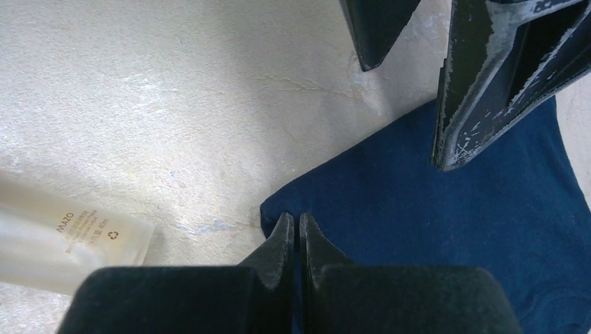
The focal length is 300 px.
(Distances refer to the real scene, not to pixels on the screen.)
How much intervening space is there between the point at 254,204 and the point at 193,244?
0.039m

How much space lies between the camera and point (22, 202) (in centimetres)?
11.3

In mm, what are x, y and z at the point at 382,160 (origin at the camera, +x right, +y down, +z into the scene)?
(52, -7, 192)

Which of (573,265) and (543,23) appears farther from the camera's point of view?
(573,265)

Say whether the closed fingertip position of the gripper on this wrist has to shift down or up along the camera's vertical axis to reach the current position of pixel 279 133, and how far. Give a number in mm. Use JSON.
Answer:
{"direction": "up", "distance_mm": 48}

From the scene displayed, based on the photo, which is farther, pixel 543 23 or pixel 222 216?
pixel 222 216

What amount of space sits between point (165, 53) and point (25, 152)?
80 mm

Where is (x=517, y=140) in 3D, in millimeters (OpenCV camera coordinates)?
(162, -23, 225)

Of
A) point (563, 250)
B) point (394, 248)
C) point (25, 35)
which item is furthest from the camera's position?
point (563, 250)

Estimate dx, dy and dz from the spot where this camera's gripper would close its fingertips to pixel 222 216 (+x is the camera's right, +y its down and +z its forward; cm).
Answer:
(-4.1, -0.2, 1.8)

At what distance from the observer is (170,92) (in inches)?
6.29

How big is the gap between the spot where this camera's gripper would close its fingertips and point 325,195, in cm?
3.6

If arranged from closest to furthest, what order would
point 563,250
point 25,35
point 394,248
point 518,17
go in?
point 518,17, point 25,35, point 394,248, point 563,250

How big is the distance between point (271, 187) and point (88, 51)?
11.5 centimetres

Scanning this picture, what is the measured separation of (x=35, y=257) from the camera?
11.0 centimetres

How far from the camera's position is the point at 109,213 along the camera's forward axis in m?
0.127

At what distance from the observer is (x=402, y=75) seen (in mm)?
213

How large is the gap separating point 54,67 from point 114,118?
3.4 cm

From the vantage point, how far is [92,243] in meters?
0.116

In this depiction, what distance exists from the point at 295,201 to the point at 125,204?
87mm

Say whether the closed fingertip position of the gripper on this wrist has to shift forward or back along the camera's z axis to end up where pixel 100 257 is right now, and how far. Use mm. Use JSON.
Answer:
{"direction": "back", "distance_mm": 31}

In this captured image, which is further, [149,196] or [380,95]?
[380,95]

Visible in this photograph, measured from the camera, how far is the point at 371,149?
19.1 cm

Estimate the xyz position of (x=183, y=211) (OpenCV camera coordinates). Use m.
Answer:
(-0.062, 0.021, 0.159)

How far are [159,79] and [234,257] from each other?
10.3 cm

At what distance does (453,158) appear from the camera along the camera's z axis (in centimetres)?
12.6

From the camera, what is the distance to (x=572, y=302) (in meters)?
0.232
